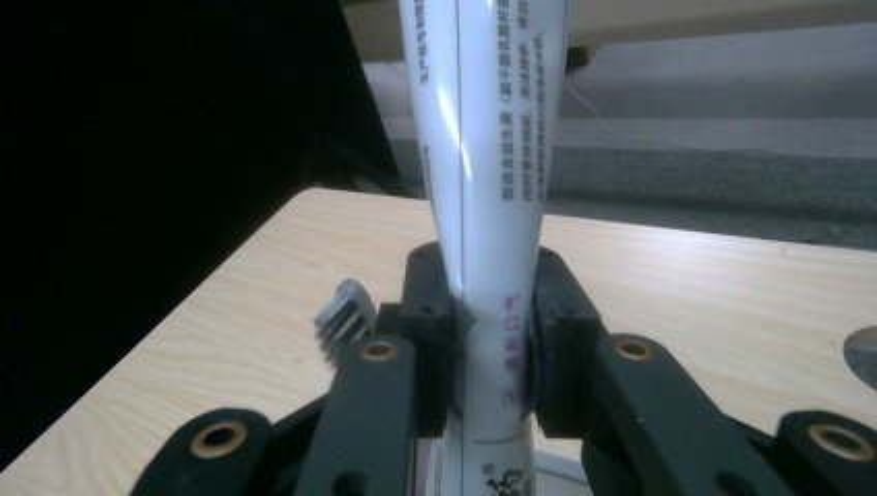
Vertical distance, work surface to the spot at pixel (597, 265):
0.0 centimeters.
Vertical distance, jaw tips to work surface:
18.7 centimeters.
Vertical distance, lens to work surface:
26.8 centimeters.
